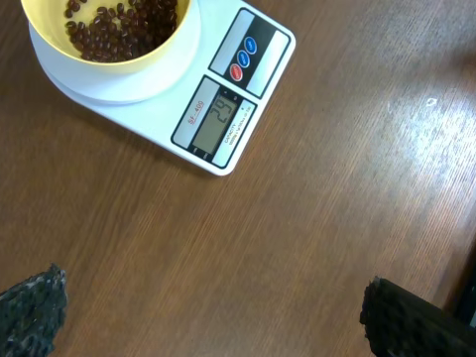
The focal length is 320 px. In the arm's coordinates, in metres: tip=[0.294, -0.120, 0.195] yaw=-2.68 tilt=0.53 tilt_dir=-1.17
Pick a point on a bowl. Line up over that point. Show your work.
Bowl: pixel (48, 20)
Going straight down, the gripper lands at: (211, 232)
Error right in the picture ≈ -0.123 m
Error up in the picture ≈ 0.161 m
Picture right, in the arm's axes = (cos(yaw), sin(yaw)) = (cos(-2.68), sin(-2.68)) = (-0.895, -0.445)
Picture up, in the arm's axes = (-sin(yaw), cos(yaw)) = (0.445, -0.895)
Move = error right × picture right + error up × picture up = -0.123 × (-0.895, -0.445) + 0.161 × (0.445, -0.895) = (0.182, -0.089) m
New position = tip + move = (0.294, -0.120) + (0.182, -0.089) = (0.476, -0.209) m
Length of the move = √(0.182² + (-0.089)²) = 0.203 m
Lined up before moving (within 0.02 m)? 0.203 ≥ 0.02, so no
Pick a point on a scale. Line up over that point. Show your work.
Scale: pixel (189, 103)
Going straight down, the gripper lands at: (211, 232)
Error right in the picture ≈ -0.020 m
Error up in the picture ≈ 0.114 m
Picture right, in the arm's axes = (cos(yaw), sin(yaw)) = (cos(-2.68), sin(-2.68)) = (-0.895, -0.445)
Picture up, in the arm's axes = (-sin(yaw), cos(yaw)) = (0.445, -0.895)
Move = error right × picture right + error up × picture up = -0.020 × (-0.895, -0.445) + 0.114 × (0.445, -0.895) = (0.069, -0.093) m
New position = tip + move = (0.294, -0.120) + (0.069, -0.093) = (0.363, -0.213) m
Length of the move = √(0.069² + (-0.093)²) = 0.116 m
Lined up before moving (within 0.02 m)? 0.116 ≥ 0.02, so no
